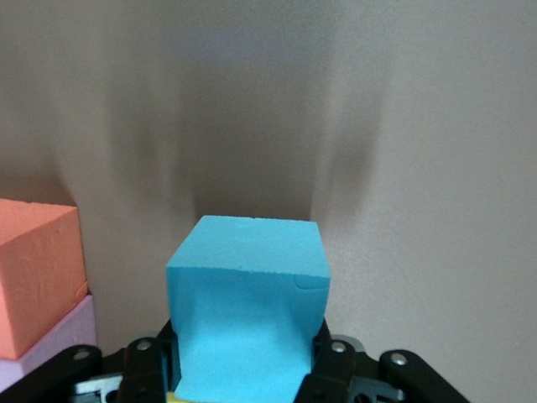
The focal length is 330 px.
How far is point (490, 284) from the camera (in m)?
0.191
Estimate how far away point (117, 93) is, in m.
0.177
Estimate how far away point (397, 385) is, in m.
0.100
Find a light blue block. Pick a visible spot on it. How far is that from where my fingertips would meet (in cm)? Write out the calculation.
Where the fingertips would meet: pixel (250, 328), depth ~ 16.4 cm
Light blue block: pixel (248, 279), depth ~ 11.5 cm
Forward = object depth - fingertip depth = 11.5 - 16.4 = -4.9 cm
Right of the fingertips ~ 0.2 cm
Down from the fingertips ~ -3.6 cm
Distance = sqrt(forward**2 + right**2 + down**2) = sqrt((-4.9)**2 + 0.2**2 + (-3.6)**2) = 6.1 cm
